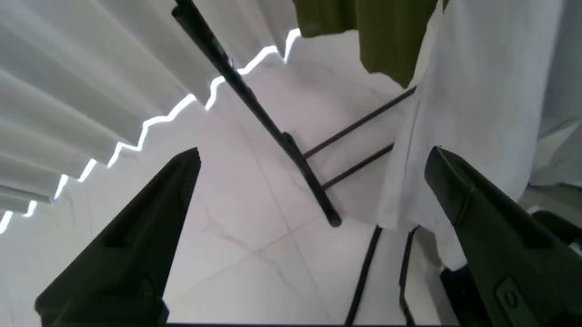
Prompt: The surface at (366, 228) is less than 2m from camera, true?
A) No
B) Yes
Response: B)

Prompt: From this vantage point, how far off is the surface at (355, 146)?
A) 0.648m
B) 1.070m
Response: B)

Prompt: For the surface at (174, 79) and the surface at (321, 307), which is farther from the camera?
A) the surface at (174, 79)
B) the surface at (321, 307)
Response: A)

Prompt: What's the camera depth reading for the surface at (63, 177)?
A) 2.161m
B) 1.389m
Response: B)

Prompt: From where the camera stands, is the surface at (347, 18) or the surface at (14, 264) closer?
A) the surface at (347, 18)
B) the surface at (14, 264)
Response: A)

Prompt: Let me check the distance from the surface at (174, 79) to the surface at (366, 228).
A) 2.046m
B) 9.299m
C) 4.361m
D) 0.959m
Response: D)

